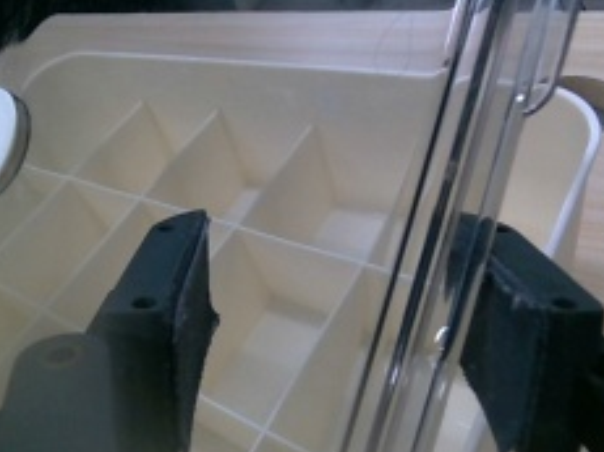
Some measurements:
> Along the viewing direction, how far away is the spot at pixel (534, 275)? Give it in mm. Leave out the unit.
85
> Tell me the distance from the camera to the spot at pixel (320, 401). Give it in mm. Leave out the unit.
184
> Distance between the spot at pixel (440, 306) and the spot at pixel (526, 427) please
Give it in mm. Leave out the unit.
21
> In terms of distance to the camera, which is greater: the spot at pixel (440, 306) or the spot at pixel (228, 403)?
spot at pixel (228, 403)
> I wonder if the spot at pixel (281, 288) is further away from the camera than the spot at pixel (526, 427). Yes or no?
Yes.
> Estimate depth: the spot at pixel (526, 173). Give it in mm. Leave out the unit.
213
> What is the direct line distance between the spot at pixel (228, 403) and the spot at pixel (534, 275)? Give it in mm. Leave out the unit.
167
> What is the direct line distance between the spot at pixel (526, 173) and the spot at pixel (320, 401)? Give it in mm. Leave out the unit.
112
